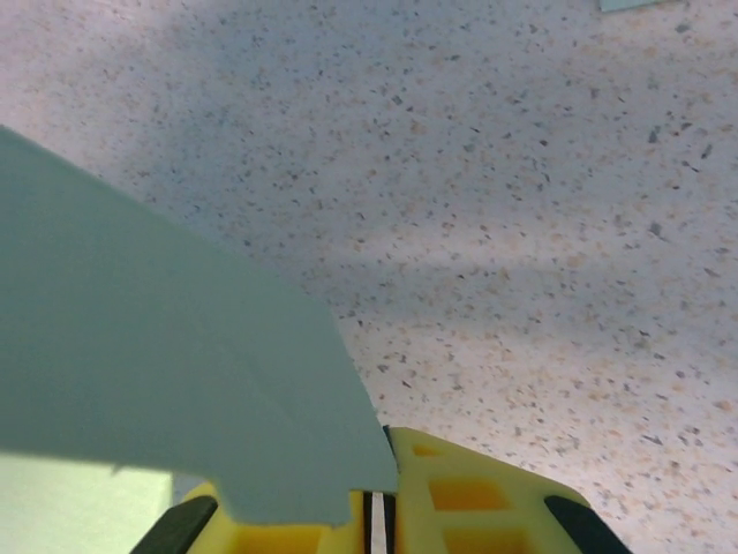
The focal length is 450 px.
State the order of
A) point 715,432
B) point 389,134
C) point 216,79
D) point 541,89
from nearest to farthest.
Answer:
1. point 715,432
2. point 541,89
3. point 389,134
4. point 216,79

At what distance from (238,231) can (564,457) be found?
174 millimetres

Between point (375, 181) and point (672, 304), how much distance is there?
119 mm

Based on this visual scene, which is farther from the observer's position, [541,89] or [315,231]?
[315,231]

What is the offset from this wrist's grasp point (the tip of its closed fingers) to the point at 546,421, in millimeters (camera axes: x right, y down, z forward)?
(60, 15, 65)

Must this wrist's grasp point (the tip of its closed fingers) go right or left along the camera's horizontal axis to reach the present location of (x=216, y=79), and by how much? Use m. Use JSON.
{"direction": "left", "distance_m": 0.085}

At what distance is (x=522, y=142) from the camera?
169 millimetres

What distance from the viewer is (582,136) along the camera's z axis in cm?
16.0

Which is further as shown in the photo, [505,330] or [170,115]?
[170,115]

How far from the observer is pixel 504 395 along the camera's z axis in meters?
0.165

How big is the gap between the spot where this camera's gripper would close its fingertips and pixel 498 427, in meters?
0.087

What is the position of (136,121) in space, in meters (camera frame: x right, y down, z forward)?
(-0.140, -0.096, 0.268)

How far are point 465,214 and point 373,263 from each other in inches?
1.72

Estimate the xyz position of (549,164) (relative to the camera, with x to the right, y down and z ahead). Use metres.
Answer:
(0.065, -0.043, 0.164)

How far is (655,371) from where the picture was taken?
0.476 ft

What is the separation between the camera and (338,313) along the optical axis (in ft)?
0.651

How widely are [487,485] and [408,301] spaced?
11.7 centimetres

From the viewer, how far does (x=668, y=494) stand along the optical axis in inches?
5.55

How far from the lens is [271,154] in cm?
22.1

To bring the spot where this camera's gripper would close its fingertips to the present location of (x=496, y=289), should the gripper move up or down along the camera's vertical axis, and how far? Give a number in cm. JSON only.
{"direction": "up", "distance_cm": 3.2}

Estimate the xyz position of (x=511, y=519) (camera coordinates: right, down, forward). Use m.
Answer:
(0.018, 0.030, 0.057)

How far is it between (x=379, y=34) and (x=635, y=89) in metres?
0.108

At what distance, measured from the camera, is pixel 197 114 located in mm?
246

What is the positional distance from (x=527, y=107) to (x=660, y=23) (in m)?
0.048

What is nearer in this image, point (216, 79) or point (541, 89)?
point (541, 89)

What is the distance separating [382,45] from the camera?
198 millimetres

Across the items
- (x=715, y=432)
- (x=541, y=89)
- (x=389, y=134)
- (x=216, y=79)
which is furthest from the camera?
(x=216, y=79)
